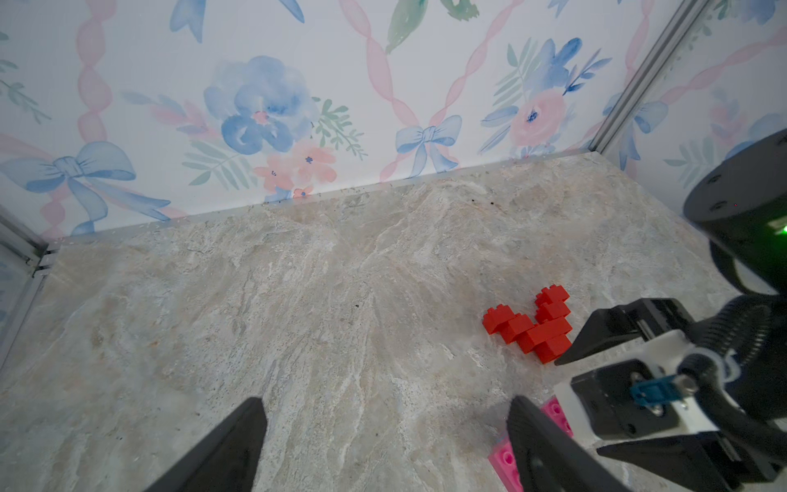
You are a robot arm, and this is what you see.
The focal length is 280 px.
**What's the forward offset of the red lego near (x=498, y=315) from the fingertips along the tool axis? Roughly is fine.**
Approximately 23 cm.

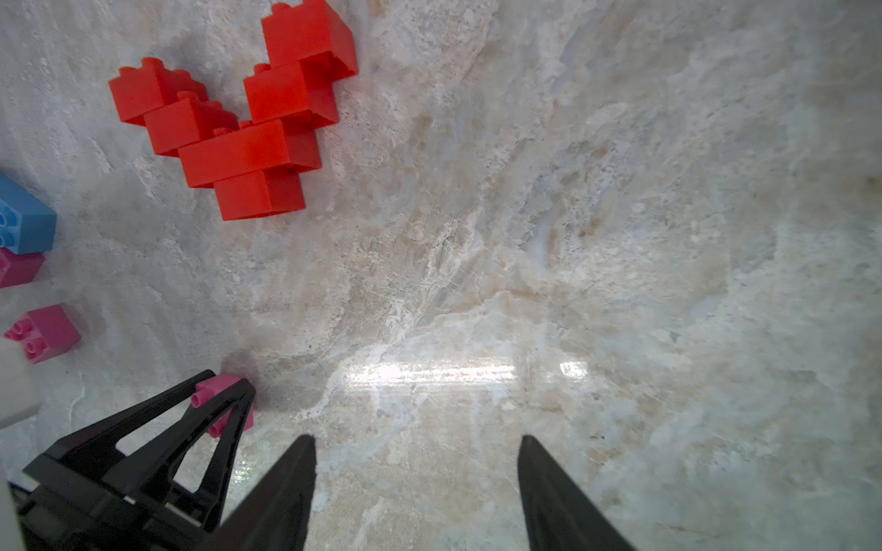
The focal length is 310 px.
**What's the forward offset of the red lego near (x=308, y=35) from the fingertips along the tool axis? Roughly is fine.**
Approximately 10 cm.

